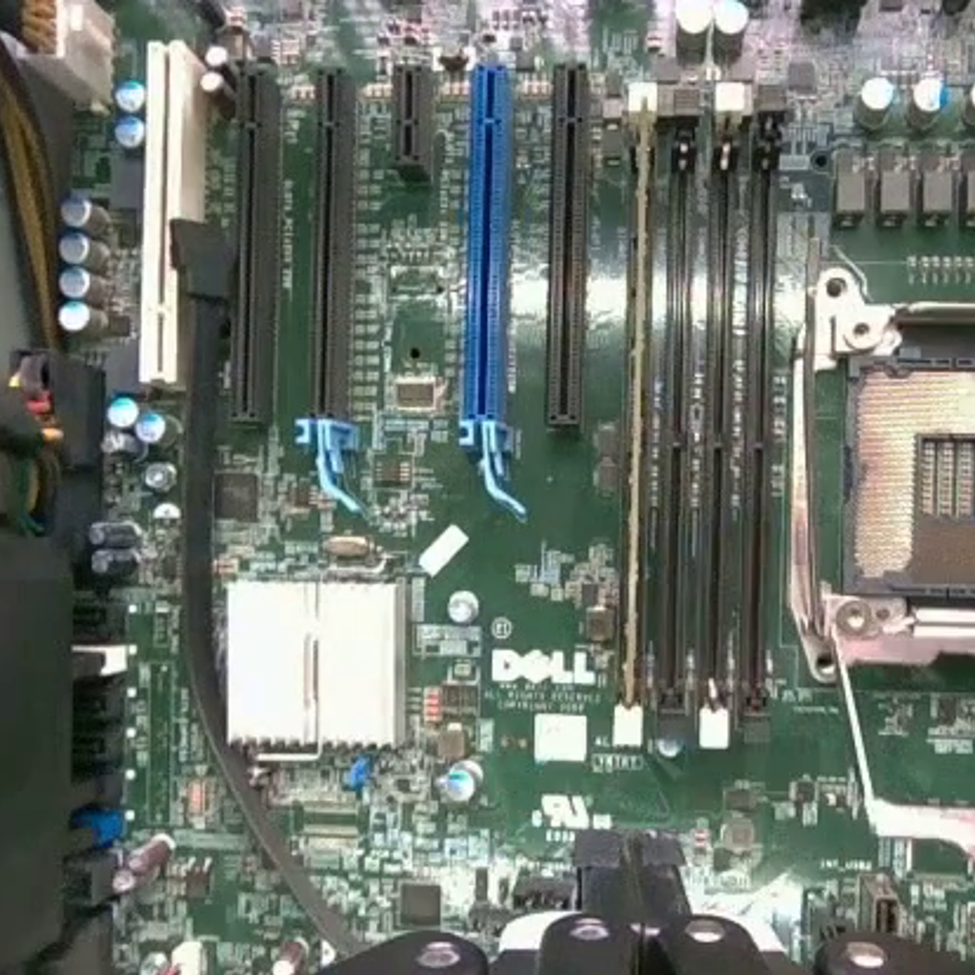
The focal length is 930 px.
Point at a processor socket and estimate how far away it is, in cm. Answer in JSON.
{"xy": [954, 483], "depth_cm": 23.1}
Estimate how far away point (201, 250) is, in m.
0.225
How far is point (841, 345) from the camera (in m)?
0.229
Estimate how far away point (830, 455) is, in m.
0.233
